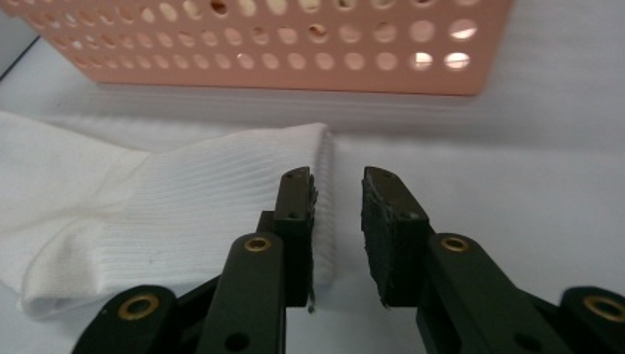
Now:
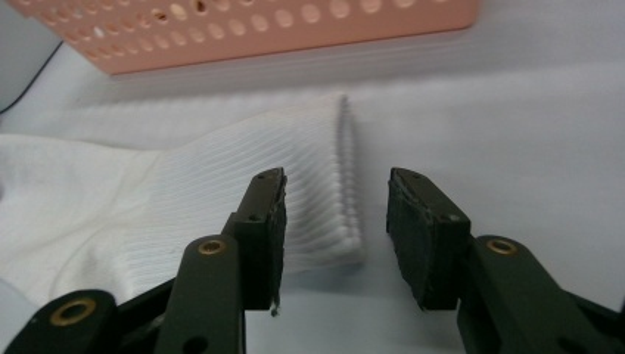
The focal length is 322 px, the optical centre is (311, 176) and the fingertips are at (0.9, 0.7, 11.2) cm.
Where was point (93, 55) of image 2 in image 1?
[82, 62]
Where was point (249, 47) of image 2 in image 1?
[254, 81]
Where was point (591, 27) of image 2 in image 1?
[585, 114]
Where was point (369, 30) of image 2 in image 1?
[380, 83]
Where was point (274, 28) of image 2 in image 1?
[285, 68]
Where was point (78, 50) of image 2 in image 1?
[65, 55]
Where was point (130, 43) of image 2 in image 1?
[126, 58]
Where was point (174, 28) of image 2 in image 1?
[178, 52]
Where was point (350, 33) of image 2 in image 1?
[360, 83]
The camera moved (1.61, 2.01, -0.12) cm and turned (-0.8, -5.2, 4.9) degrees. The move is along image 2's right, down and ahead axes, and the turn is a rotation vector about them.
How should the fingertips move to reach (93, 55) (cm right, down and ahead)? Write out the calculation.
Match in image 1: (82, 62)
Lens distortion: small
Without the rotation = (82, 62) rotated by (0.8, 5.2, -4.9) degrees = (114, 81)
Shift in y = 81 - 55 = 26 px
Pixels from centre = 81 - 176 = -95 px
Depth = (focal length × move down - pixels from centre × move ahead) / shift = (322 × 2.01 - (-95) × (-0.12)) / 26 = (647.22 - 11.4) / 26 = 635.82 / 26 = 24.5 cm
Right of the camera ≈ -16.8 cm
Down from the camera ≈ -9.4 cm
Offset = (right, down, depth) - fingertips = (-16.8, -9.4, 24.5) - (0.9, 0.7, 11.2) = (-17.7, -10.1, 13.3) cm
Is that point where the fingertips would close? no
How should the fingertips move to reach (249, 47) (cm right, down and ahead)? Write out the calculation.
Match in image 1: (254, 81)
Lens distortion: small
Without the rotation = (254, 81) rotated by (0.8, 5.2, -4.9) degrees = (276, 81)
Shift in y = 81 - 47 = 34 px
Pixels from centre = 81 - 176 = -95 px
Depth = (focal length × move down - pixels from centre × move ahead) / shift = (322 × 2.01 - (-95) × (-0.12)) / 34 = (647.22 - 11.4) / 34 = 635.82 / 34 = 18.7 cm
Right of the camera = (x - centre x) × depth / focal length = (249 - 311) × 18.7 / 322 = -3.6 cm
Down from the camera = (y - centre y) × depth / focal length = (47 - 176) × 18.7 / 322 = -7.5 cm
Offset = (right, down, depth) - fingertips = (-3.6, -7.5, 18.7) - (0.9, 0.7, 11.2) = (-4.5, -8.2, 7.5) cm
Is that point where the fingertips would close? no
